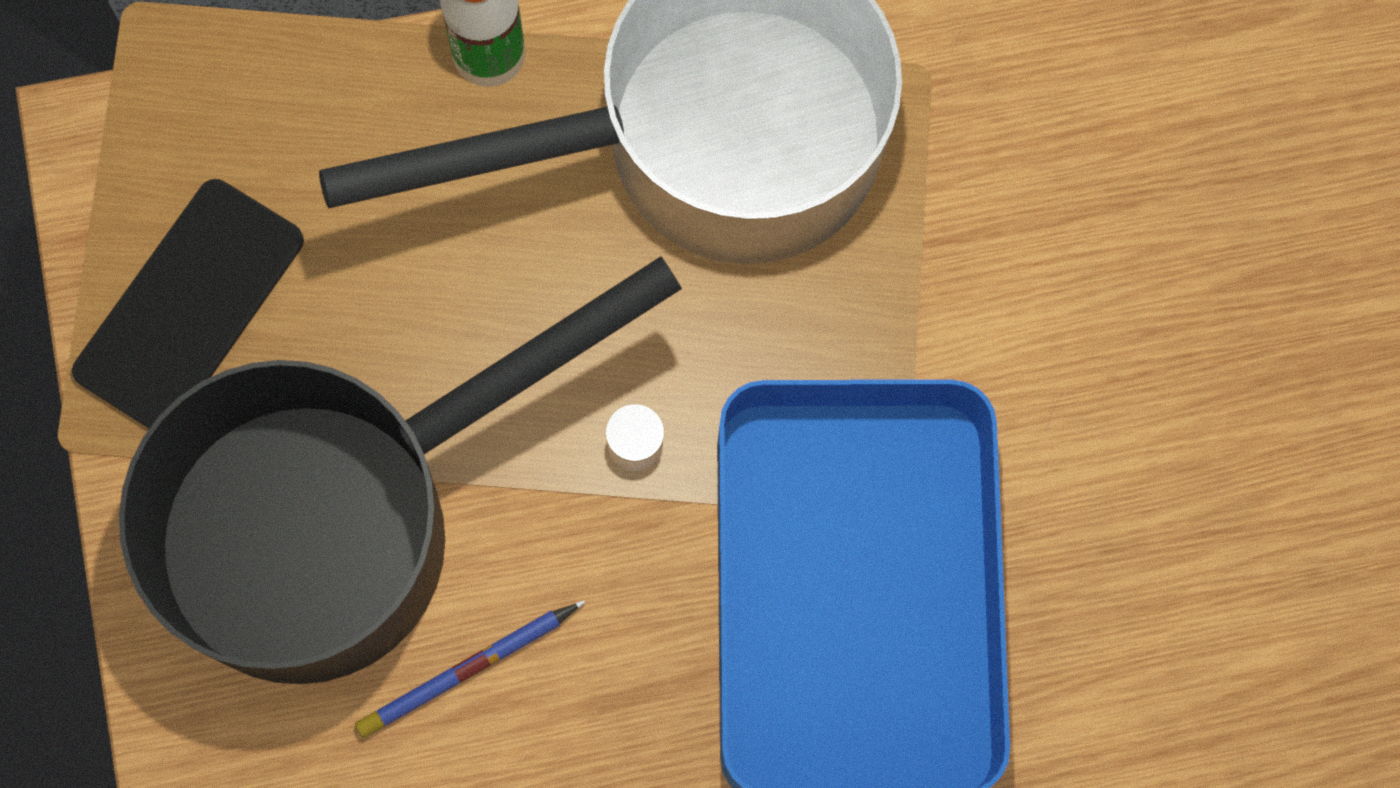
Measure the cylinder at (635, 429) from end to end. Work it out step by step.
True size ≈ 3.8 cm
Edge pixels: (635, 405), (635, 470)
Size in pixels = 470 - 405 = 65 px
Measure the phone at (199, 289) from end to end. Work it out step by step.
True size ≈ 14.8 cm
Edge pixels: (115, 407), (261, 204)
Size in pixels = sqrt((261 - 115)^2 + (407 - 204)^2) = 250 px
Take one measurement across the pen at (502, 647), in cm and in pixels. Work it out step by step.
True size ≈ 14.7 cm
Edge pixels: (358, 731), (583, 601)
Size in pixels = sqrt((583 - 358)^2 + (731 - 601)^2) = 260 px
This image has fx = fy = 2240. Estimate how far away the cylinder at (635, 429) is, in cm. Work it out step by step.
Distance = focal length * true size / size in pixels = 2240 * 3.8 / 65 = 131.0 cm
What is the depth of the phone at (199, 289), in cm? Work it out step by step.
Distance = focal length * true size / size in pixels = 2240 * 14.8 / 250 = 132.6 cm
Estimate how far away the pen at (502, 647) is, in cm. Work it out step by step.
Distance = focal length * true size / size in pixels = 2240 * 14.7 / 260 = 126.6 cm
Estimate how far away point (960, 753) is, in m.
1.28
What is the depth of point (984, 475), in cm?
130.3
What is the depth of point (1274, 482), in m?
1.32
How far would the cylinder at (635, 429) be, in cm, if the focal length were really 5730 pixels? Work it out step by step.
Distance = focal length * true size / size in pixels = 5730 * 3.8 / 65 = 335.0 cm
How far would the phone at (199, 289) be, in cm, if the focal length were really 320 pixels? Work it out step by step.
Distance = focal length * true size / size in pixels = 320 * 14.8 / 250 = 18.9 cm
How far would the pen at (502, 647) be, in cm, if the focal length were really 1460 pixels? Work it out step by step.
Distance = focal length * true size / size in pixels = 1460 * 14.7 / 260 = 82.5 cm
